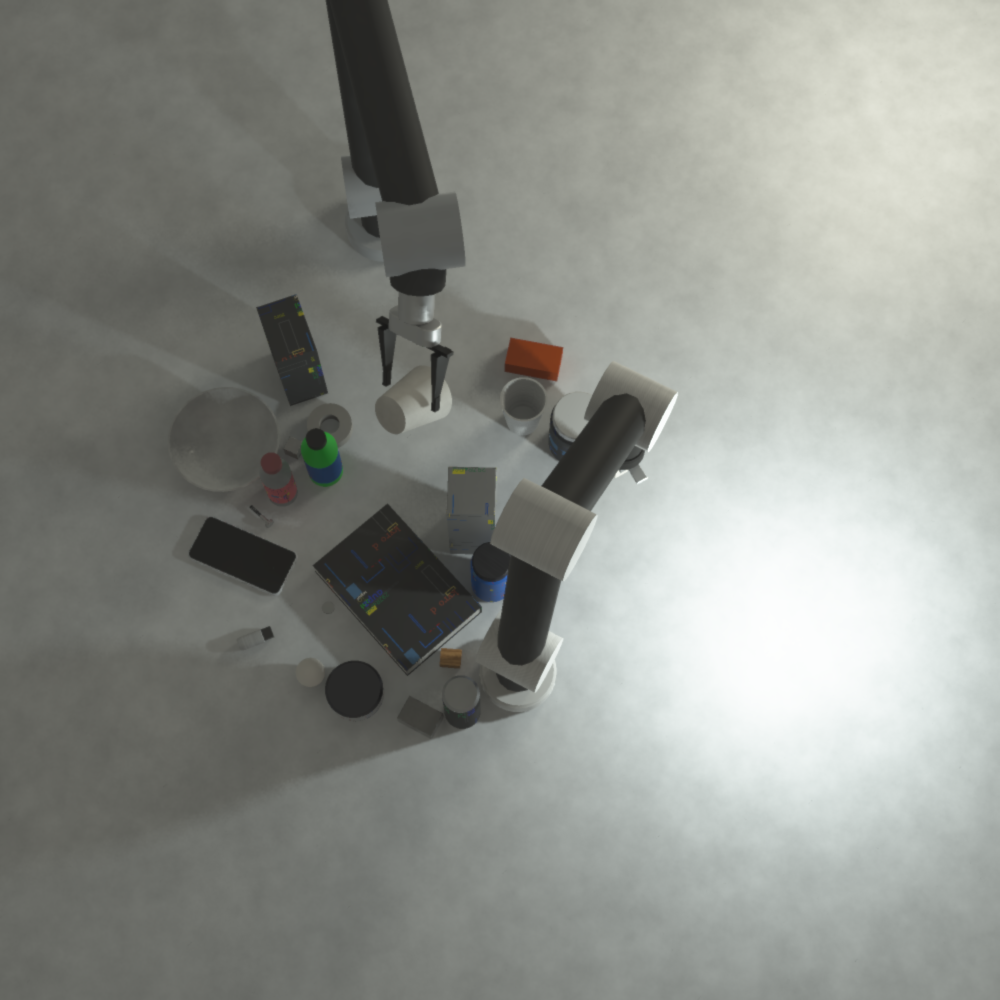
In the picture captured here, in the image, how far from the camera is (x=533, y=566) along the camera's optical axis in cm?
181.5

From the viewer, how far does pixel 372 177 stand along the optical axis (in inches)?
93.36

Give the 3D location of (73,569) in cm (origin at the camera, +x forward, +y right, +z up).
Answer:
(239.0, -64.5, -10.5)

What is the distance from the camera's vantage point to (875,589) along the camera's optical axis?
2.384 m

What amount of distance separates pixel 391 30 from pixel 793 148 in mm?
867

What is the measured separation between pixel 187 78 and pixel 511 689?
46.68 inches

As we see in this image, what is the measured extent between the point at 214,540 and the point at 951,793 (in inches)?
45.33

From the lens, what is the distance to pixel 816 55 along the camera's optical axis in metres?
2.681

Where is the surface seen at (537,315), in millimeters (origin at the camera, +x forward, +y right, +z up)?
(2526, 60, 295)

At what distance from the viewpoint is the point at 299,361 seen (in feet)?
7.668

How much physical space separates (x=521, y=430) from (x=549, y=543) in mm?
695

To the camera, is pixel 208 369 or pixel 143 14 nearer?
pixel 208 369

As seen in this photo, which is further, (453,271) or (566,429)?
(453,271)

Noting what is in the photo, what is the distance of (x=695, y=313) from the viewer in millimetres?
2528

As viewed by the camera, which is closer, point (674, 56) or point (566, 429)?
point (566, 429)

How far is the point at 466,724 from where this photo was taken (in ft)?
7.479

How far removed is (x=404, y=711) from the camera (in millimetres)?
2292
